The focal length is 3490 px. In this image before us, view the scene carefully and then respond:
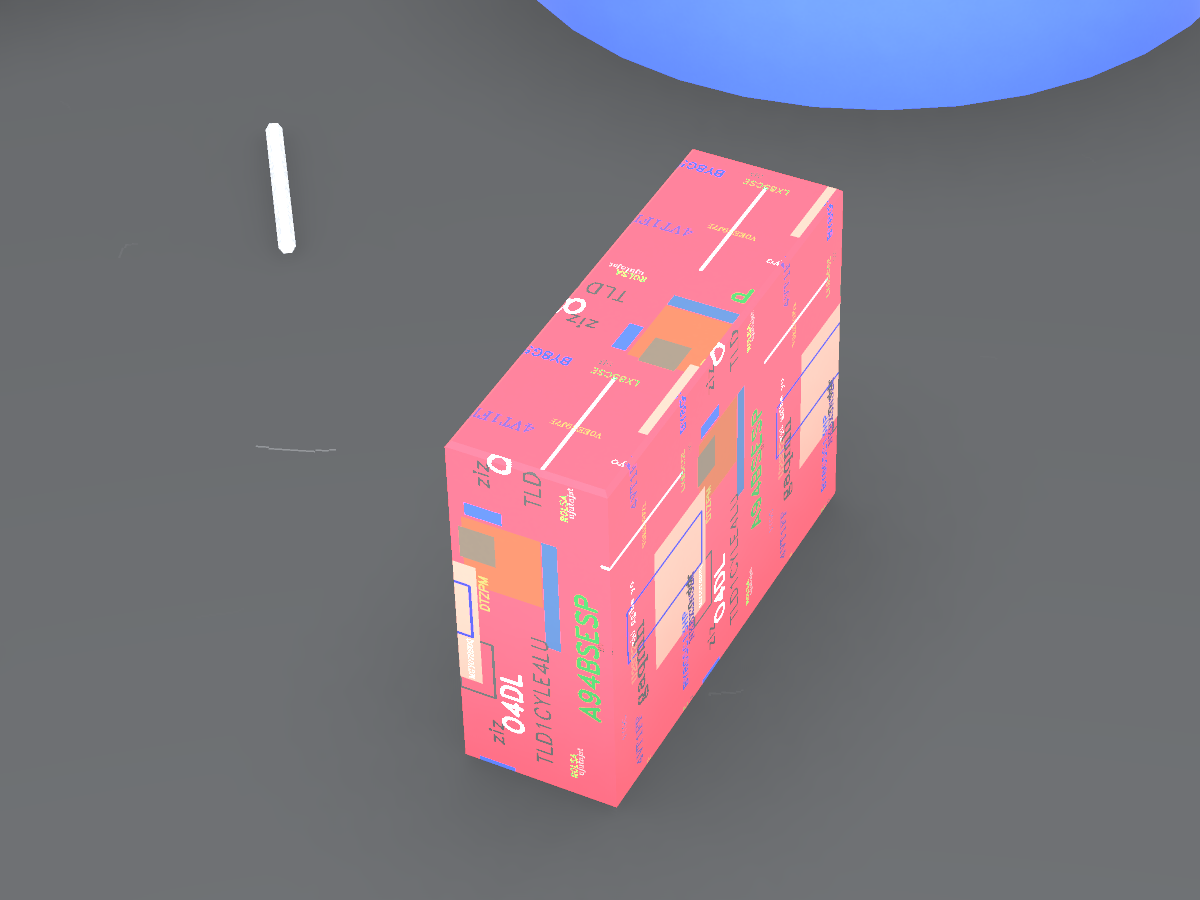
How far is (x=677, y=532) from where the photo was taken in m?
0.54

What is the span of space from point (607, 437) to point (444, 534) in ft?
0.29

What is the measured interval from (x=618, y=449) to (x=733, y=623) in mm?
70

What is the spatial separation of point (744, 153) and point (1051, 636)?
14.6cm

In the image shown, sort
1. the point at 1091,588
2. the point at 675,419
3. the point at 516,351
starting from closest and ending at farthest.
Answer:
the point at 675,419, the point at 1091,588, the point at 516,351

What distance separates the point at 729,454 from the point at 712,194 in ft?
0.14

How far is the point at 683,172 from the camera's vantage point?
56.7 cm

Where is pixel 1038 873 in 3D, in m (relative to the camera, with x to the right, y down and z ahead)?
(0.067, 0.065, 0.537)

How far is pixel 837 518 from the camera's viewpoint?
0.60m

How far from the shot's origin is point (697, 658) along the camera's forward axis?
0.56 m

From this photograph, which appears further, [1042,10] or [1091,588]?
[1042,10]

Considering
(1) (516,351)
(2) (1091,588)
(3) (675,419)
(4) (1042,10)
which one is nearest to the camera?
(3) (675,419)

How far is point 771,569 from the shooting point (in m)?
0.58

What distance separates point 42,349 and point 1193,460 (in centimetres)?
21.0

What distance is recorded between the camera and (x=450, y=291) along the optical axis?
0.65m

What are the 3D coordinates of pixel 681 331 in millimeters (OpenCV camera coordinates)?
(12, -18, 535)

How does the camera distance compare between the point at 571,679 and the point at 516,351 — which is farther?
the point at 516,351

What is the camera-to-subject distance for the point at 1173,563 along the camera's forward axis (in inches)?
23.25

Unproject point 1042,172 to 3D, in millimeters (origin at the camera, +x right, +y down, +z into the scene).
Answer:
(86, -54, 677)

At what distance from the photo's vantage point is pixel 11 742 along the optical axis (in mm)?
564

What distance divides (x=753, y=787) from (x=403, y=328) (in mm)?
133

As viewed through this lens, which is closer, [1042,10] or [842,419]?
[842,419]

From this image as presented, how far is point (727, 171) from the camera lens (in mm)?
567
